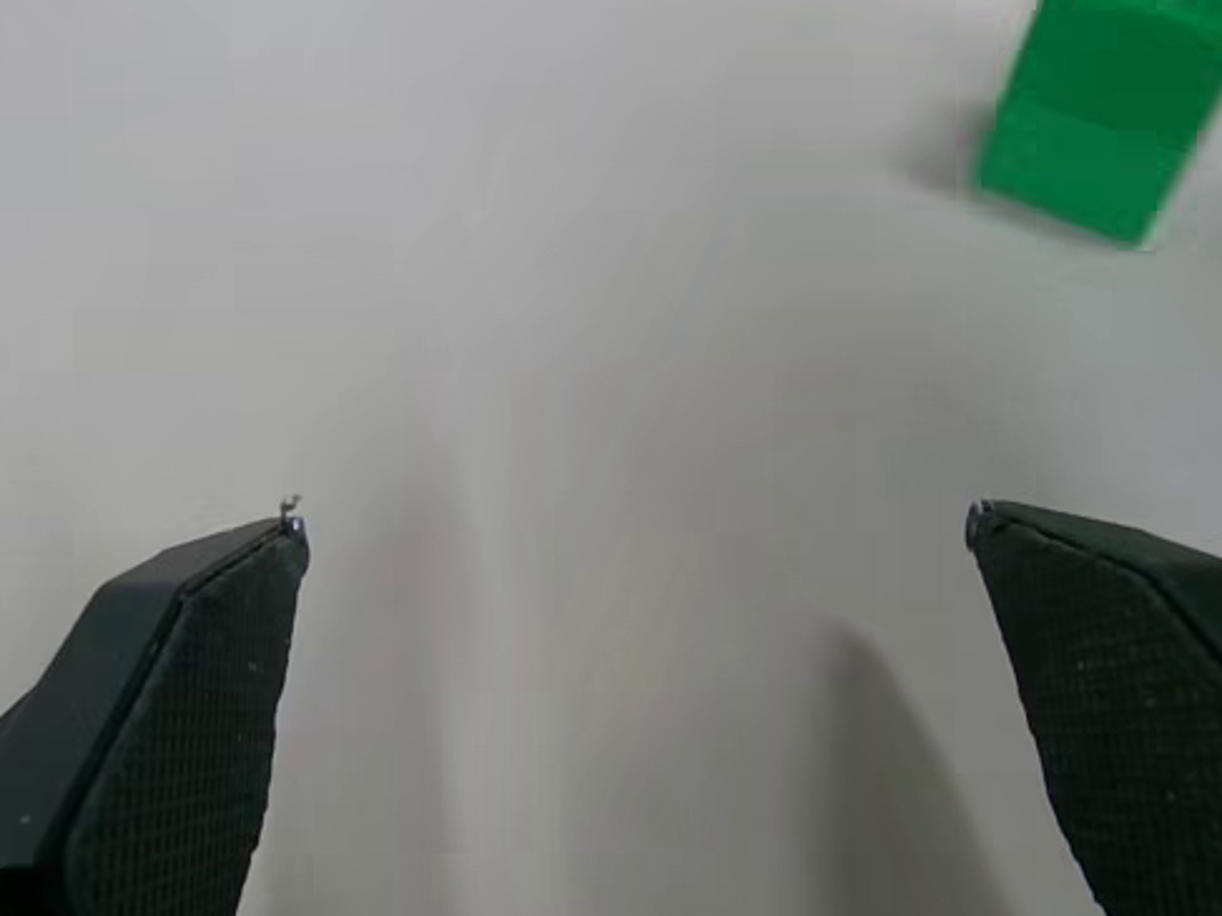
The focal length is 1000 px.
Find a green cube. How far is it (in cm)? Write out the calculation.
Location: (1152, 16)
Edge pixels: (1041, 3), (1215, 108)
Size in the image = sqrt((1215 - 1041)^2 + (108 - 3)^2) = 203 px
Real size: about 3.1 cm
Depth = focal length * real size / size in the image = 1000 * 3.1 / 203 = 15.3 cm
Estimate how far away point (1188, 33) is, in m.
0.145
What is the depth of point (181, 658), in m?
0.071
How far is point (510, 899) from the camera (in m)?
0.102
